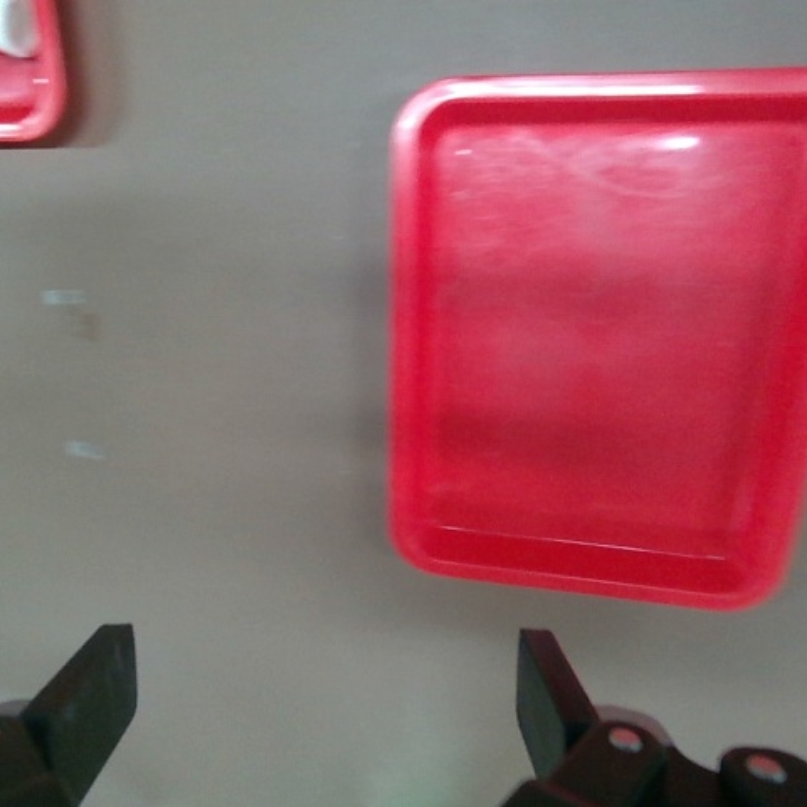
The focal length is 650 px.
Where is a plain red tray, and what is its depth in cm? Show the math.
Position in the image: (631, 251)
Edge pixels: (642, 599), (645, 74)
Size in pixels = √((645 − 642)² + (599 − 74)²) = 525 px
Physical size ≈ 33.1 cm
Depth = focal length × physical size ÷ size in pixels = 650 × 33.1 ÷ 525 = 41.0 cm
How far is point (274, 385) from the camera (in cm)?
49.4
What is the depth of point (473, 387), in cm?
45.7
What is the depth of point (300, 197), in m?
0.44
